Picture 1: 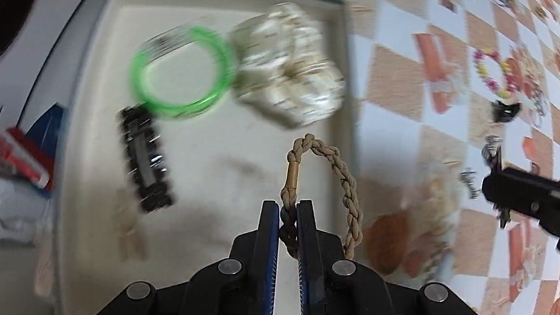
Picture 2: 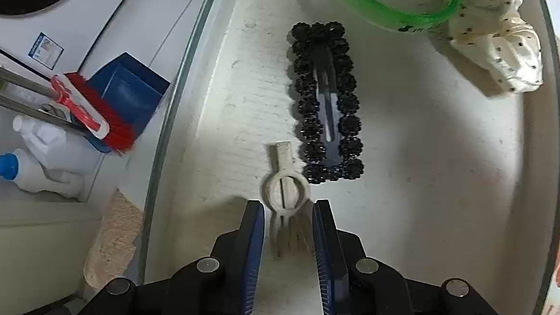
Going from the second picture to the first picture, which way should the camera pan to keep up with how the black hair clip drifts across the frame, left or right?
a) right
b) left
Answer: b
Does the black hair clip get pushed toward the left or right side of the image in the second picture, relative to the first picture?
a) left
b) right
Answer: b
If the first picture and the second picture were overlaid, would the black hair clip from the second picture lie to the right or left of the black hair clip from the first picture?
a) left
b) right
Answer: b
